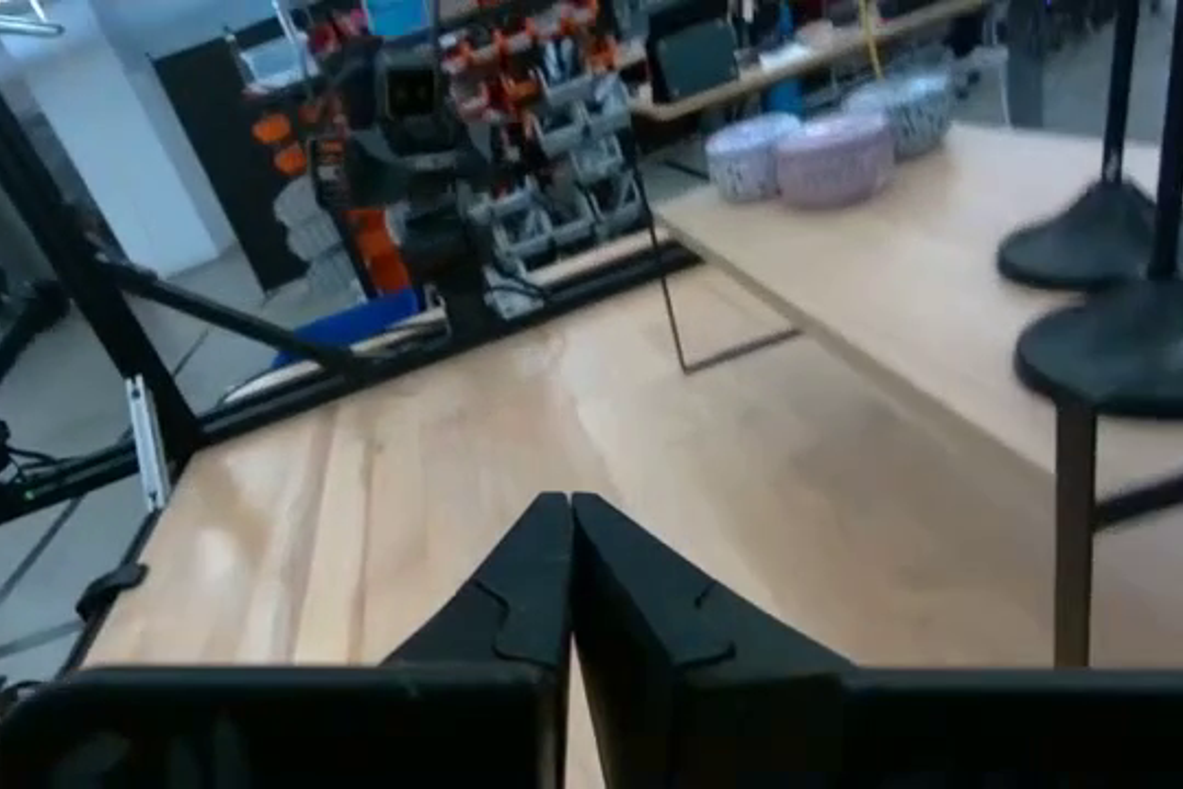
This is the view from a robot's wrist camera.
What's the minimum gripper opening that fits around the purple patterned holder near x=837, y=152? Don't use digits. Six centimetres
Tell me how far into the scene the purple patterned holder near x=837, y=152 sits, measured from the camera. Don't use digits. Forty centimetres
